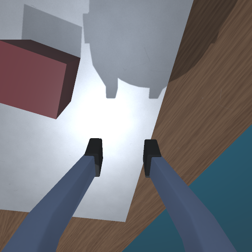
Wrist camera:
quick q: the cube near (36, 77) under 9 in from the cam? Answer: yes
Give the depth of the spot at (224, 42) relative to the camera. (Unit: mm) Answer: Roughly 154 mm.
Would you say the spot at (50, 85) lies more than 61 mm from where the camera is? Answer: yes
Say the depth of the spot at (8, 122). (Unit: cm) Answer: Somewhere near 18.2 cm.
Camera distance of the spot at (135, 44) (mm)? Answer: Somewhere near 150 mm.
